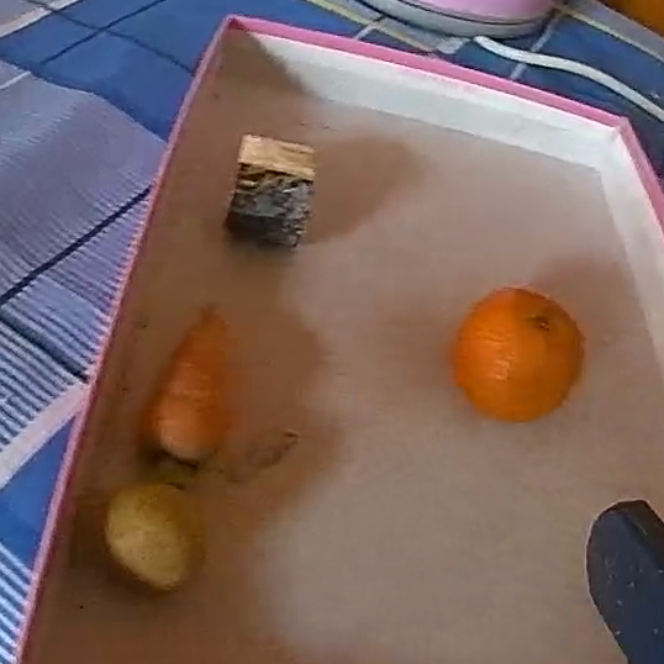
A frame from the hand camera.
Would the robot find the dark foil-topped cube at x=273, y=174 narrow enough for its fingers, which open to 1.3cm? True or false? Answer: false
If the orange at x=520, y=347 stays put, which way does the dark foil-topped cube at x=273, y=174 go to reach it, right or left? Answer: right
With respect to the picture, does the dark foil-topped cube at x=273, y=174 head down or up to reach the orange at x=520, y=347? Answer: down
